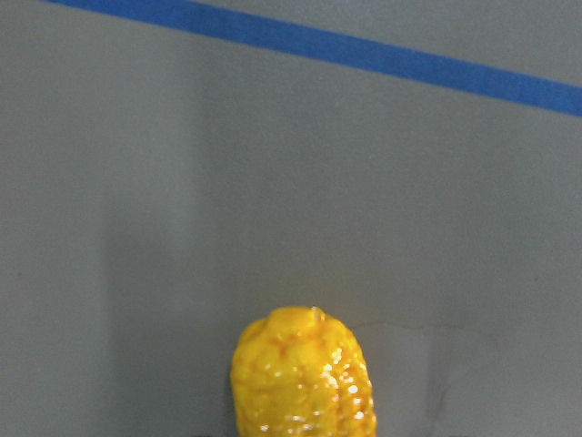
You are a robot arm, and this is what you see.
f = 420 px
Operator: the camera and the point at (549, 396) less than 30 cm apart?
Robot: Yep.
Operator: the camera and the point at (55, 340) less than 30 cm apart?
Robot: Yep.
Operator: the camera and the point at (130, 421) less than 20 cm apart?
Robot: Yep.
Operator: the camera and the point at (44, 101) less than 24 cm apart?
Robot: Yep.
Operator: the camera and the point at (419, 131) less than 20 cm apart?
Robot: Yep.
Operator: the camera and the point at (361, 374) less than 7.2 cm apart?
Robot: Nope.
